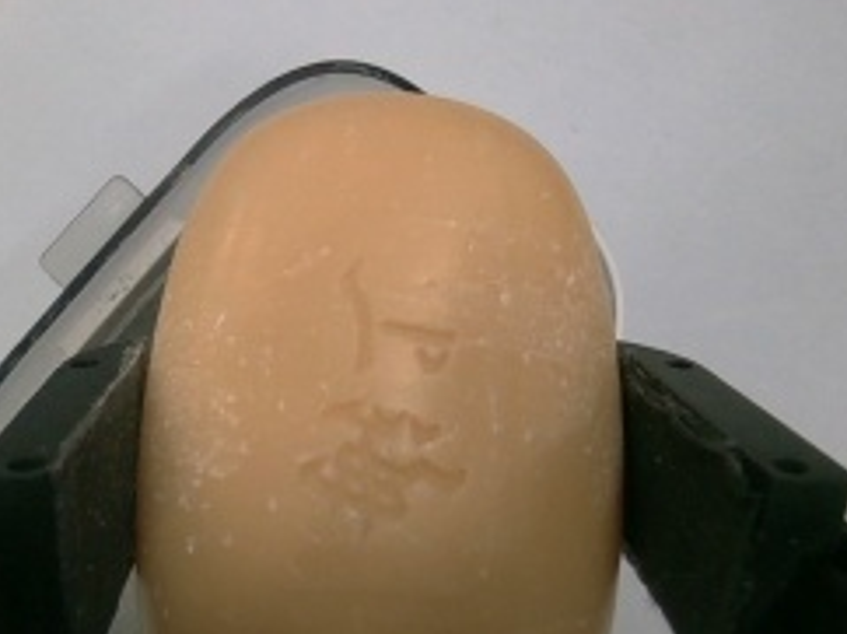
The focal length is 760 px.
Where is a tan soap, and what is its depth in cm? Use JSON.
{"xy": [379, 439], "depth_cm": 8.0}
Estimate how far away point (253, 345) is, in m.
0.086
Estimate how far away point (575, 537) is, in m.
0.086
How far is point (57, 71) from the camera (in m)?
0.198
